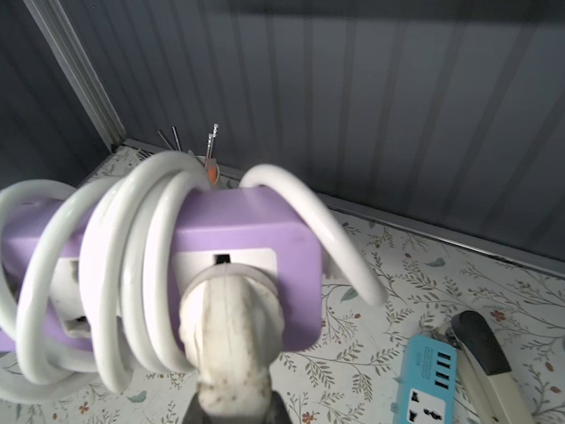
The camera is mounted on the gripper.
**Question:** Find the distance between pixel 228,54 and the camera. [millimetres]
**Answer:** 507 mm

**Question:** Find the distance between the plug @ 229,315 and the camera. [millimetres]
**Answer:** 81 mm

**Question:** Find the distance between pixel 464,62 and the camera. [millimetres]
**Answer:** 383 mm

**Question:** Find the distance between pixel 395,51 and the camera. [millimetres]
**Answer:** 404 mm

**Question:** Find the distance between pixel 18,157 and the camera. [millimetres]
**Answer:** 598 mm

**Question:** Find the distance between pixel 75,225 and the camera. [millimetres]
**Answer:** 89 mm

